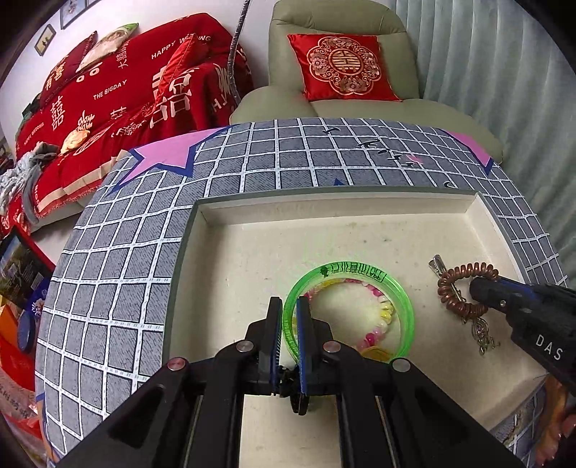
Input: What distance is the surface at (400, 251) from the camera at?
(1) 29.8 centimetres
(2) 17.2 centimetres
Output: 2
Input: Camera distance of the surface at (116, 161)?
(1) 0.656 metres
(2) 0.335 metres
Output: 1
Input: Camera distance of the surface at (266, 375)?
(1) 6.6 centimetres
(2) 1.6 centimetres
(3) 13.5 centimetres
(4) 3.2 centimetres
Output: 1
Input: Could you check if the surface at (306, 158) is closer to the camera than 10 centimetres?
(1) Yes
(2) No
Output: 2
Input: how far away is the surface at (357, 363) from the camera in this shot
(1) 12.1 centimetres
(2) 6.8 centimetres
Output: 2
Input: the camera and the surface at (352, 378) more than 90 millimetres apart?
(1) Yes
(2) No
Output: 2
